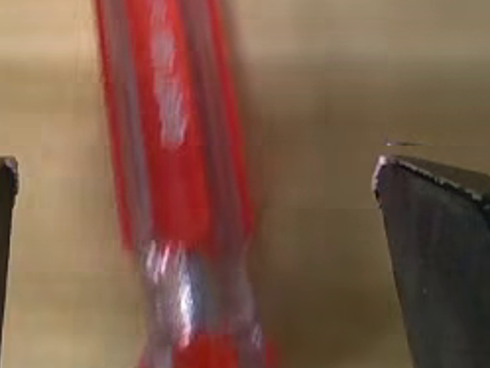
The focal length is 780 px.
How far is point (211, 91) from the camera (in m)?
0.128
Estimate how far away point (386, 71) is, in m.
0.139
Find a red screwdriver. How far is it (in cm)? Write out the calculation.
Position in the image: (172, 134)
Endpoints: (122, 236), (255, 220)
Span in pixels = √((255 - 122)² + (236 - 220)²) = 134 px
Real span ≈ 2.1 cm
Distance from the camera = focal length × real span / span in pixels = 780 × 2.1 / 134 = 12.2 cm
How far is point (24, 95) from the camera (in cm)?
14.9
